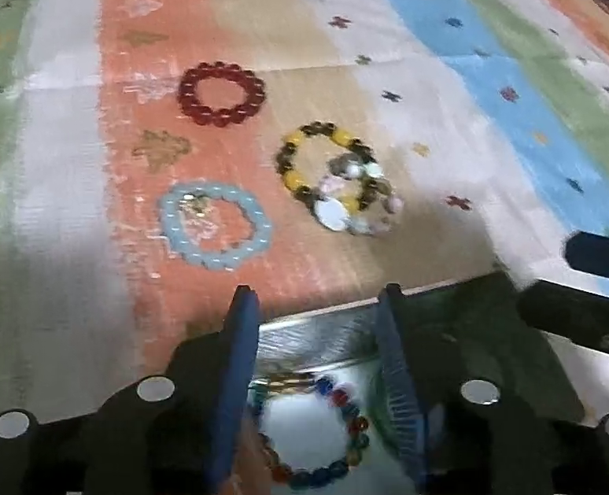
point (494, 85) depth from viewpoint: 43.6 centimetres
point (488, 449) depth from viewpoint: 6.7 centimetres
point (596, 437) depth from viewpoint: 6.5 centimetres
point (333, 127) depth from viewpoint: 35.7 centimetres
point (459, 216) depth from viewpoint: 33.0 centimetres
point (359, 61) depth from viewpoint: 41.3 centimetres
